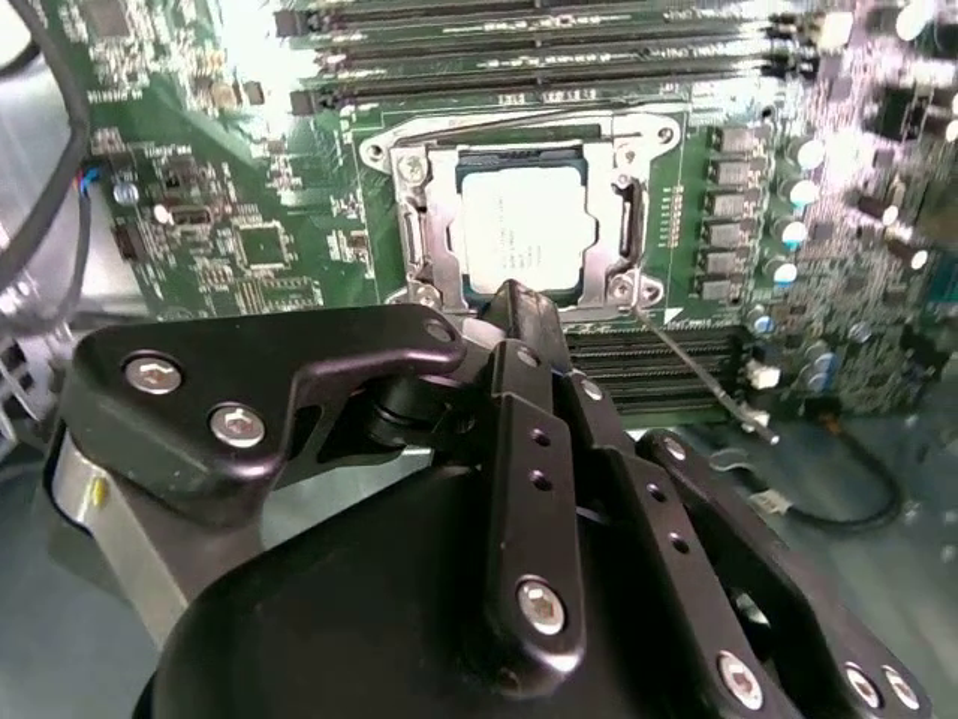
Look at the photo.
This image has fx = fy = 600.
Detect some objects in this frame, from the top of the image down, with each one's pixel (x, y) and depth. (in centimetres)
- green motherboard: [753, 181]; 19.8 cm
- black cable: [33, 231]; 16.5 cm
- black cable: [35, 324]; 24.0 cm

